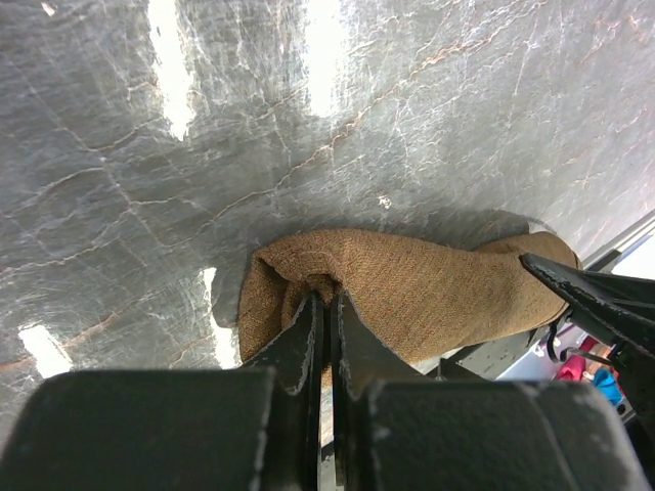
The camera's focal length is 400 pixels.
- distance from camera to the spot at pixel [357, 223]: 16.8 cm
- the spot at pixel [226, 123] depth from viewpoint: 10.9 cm
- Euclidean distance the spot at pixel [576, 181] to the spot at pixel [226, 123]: 29.4 cm
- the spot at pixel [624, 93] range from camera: 27.3 cm
